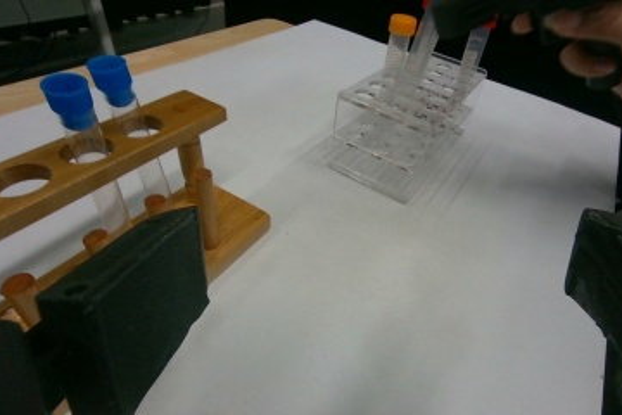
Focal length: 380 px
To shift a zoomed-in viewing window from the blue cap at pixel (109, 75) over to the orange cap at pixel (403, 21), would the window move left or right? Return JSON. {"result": "right"}
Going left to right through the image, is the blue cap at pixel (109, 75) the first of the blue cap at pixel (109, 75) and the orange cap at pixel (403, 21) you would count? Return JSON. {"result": "yes"}
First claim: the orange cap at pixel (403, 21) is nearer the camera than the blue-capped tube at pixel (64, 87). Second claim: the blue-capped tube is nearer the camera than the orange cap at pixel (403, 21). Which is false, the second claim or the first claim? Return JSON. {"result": "the first claim"}
